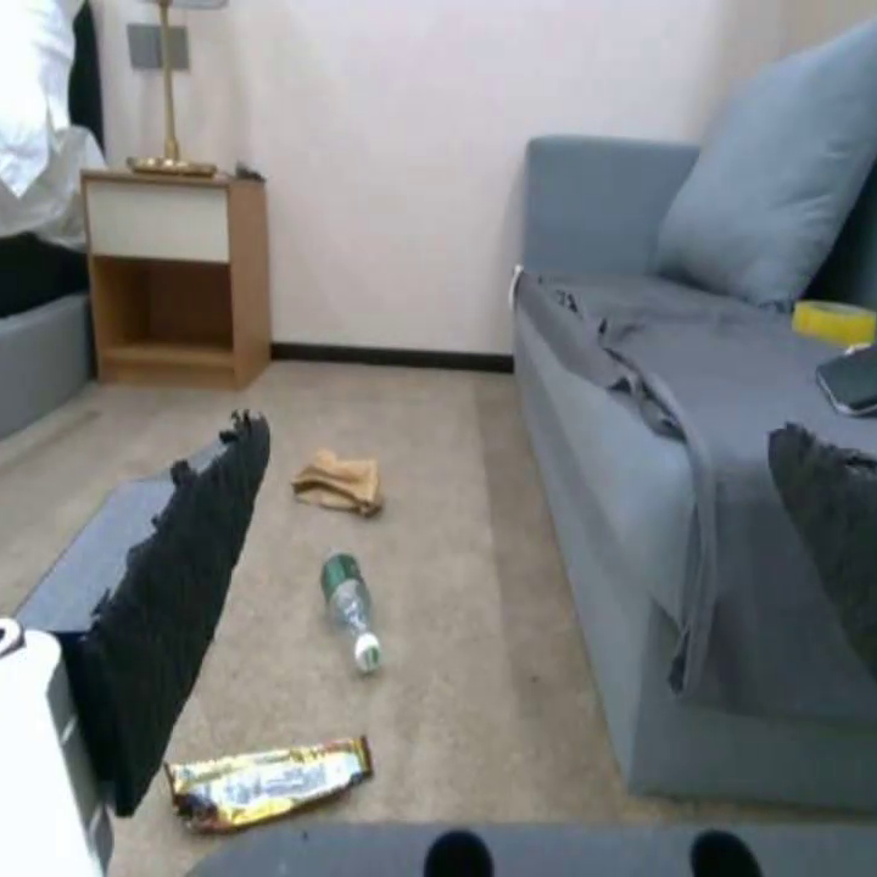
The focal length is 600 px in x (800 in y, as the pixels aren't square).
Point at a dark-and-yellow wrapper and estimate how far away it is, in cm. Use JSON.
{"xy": [232, 793], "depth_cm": 57.9}
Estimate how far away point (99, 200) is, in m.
1.564
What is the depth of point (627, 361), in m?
0.719
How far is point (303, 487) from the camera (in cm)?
115.9
